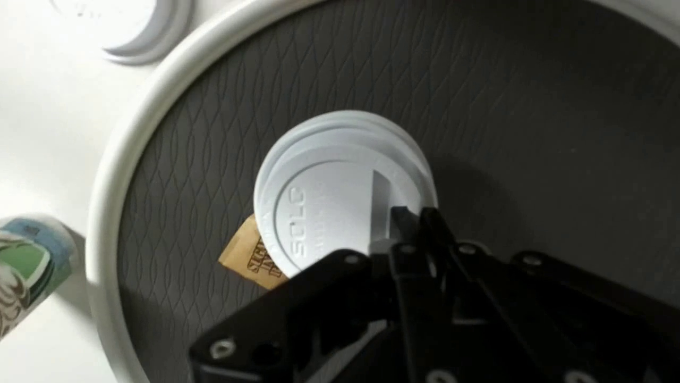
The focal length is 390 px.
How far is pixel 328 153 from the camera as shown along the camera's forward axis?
0.16 meters

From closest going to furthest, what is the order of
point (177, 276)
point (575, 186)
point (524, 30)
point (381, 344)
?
1. point (381, 344)
2. point (524, 30)
3. point (575, 186)
4. point (177, 276)

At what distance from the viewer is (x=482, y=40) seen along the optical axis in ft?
0.65

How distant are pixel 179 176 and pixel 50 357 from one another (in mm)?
220

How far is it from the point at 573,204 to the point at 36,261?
13.39 inches

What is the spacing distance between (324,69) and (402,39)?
45mm

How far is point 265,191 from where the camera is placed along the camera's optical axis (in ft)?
0.56

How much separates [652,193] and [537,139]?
71 mm

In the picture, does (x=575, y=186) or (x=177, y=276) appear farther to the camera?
(x=177, y=276)

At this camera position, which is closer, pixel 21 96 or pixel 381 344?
pixel 381 344

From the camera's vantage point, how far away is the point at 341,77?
214 millimetres

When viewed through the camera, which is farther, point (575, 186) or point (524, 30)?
point (575, 186)

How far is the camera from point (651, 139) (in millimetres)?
206

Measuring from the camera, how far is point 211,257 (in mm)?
262

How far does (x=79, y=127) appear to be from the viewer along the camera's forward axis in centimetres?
26.3

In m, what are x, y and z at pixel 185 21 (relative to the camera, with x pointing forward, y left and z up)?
(0.233, 0.094, 0.102)

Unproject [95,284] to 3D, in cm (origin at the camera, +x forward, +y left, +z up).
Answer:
(27.2, 17.3, -6.4)

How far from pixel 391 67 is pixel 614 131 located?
0.12 metres

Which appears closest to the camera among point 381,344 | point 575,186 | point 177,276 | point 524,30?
point 381,344

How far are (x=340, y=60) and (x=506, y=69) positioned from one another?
87 mm

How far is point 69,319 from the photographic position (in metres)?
0.31

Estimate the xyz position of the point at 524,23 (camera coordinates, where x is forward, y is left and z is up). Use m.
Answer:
(0.194, -0.090, 0.084)

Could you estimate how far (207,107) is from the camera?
0.23 meters
